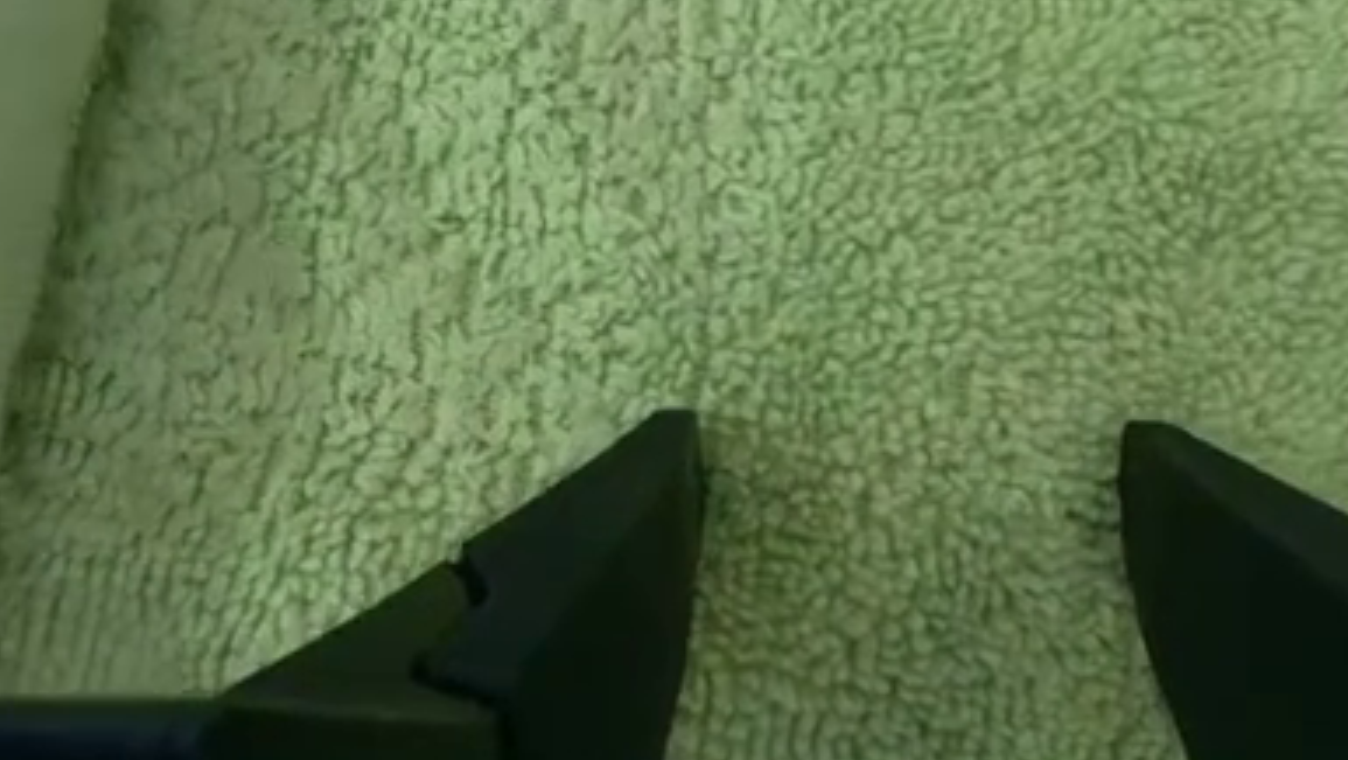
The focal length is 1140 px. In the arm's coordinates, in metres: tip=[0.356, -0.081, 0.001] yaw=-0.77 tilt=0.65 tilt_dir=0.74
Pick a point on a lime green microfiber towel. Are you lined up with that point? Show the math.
Lime green microfiber towel: at (754, 50)
Going straight down, the gripper lands at: (911, 468)
Error right in the image ≈ -0.016 m
Error up in the image ≈ 0.042 m
Image right, in the arm's axes = (cos(yaw), sin(yaw)) = (cos(-0.77), sin(-0.77)) = (0.718, -0.696)
Image up, in the arm's axes = (-sin(yaw), cos(yaw)) = (0.696, 0.718)
Move = error right × image right + error up × image up = -0.016 × (0.718, -0.696) + 0.042 × (0.696, 0.718) = (0.018, 0.041) m
Goal = tip + move = (0.356, -0.081) + (0.018, 0.041) = (0.374, -0.040) m
Length of the move = √(0.018² + 0.041²) = 0.045 m
Lined up (within 0.02 m)? 0.045 ≥ 0.02, so no
